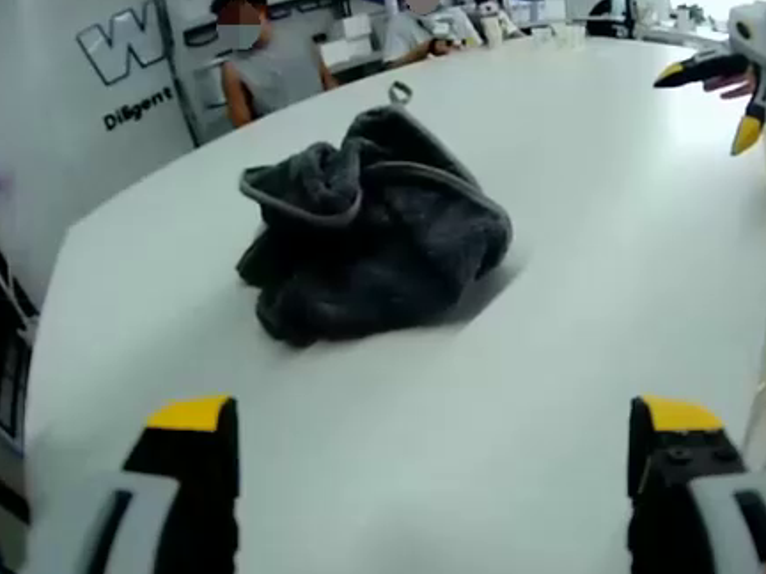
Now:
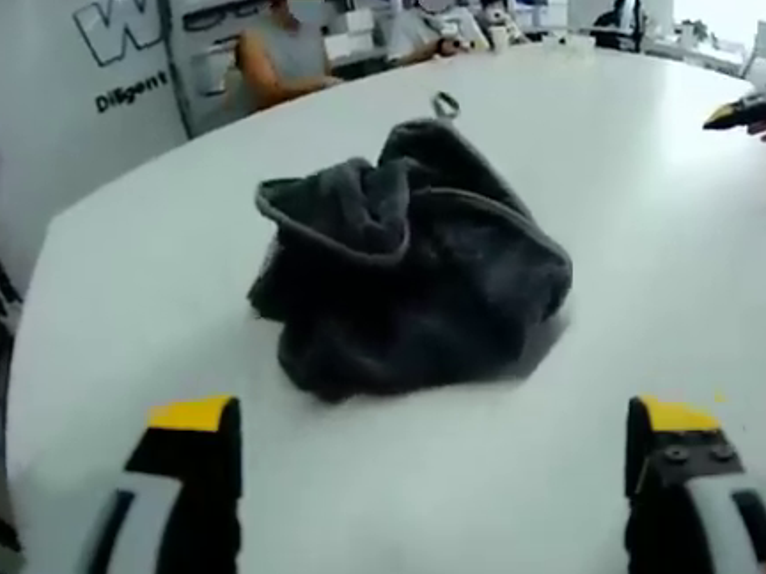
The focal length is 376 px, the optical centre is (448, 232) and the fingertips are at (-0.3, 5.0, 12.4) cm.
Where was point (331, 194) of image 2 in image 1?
[298, 173]
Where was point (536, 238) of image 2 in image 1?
[476, 198]
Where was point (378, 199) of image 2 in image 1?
[332, 172]
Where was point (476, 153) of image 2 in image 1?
[426, 132]
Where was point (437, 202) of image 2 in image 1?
[387, 174]
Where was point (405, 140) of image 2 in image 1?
[365, 126]
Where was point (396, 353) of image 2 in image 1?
[349, 300]
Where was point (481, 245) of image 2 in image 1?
[425, 206]
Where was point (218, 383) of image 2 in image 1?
[210, 343]
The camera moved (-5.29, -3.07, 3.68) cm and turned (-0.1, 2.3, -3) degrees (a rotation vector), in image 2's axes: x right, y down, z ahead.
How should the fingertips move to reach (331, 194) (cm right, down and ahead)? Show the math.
Same point in image 1: (298, 173)
Lens distortion: too large to triangulate
Depth by eye ≈ 24.3 cm
Right of the camera ≈ -7.9 cm
Down from the camera ≈ -2.5 cm
From the fingertips = (right, down, depth) - fingertips = (-7.9, -2.5, 24.3) - (-0.3, 5.0, 12.4) = (-7.6, -7.5, 11.9) cm
Would closing now pinch that exact spot? no
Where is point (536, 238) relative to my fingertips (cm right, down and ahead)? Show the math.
Same point in image 1: (476, 198)
Lens distortion: small
Corrected for the turn = (476, 198) rotated by (0.1, -2.3, 3) degrees = (463, 199)
Parallax in x = 463 - 536 = -73 px
Pixels from centre = 463 - 448 = 15 px
Depth = (focal length * move right - pixels from centre * move ahead) / parallax = (376 * (-5.29) - 15 * 3.68) / (-73) = (-1989.04 - 55.2) / (-73) = -2044.24 / (-73) = 28.0 cm
Right of the camera = (x - centre x) * depth / focal length = (536 - 448) * 28.0 / 376 = 6.6 cm
Down from the camera = (y - centre y) * depth / focal length = (238 - 232) * 28.0 / 376 = 0.4 cm
From the fingertips = (right, down, depth) - fingertips = (6.6, 0.4, 28.0) - (-0.3, 5.0, 12.4) = (6.9, -4.6, 15.6) cm
Would closing now pinch that exact spot? no
